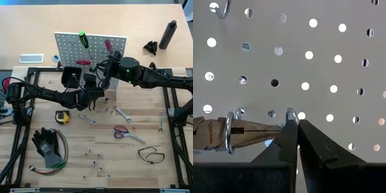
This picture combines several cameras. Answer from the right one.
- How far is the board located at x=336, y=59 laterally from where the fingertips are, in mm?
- 49mm to the right to line up with the board located at x=336, y=59.
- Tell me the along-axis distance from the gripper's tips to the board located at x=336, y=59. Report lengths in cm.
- About 10.1cm.
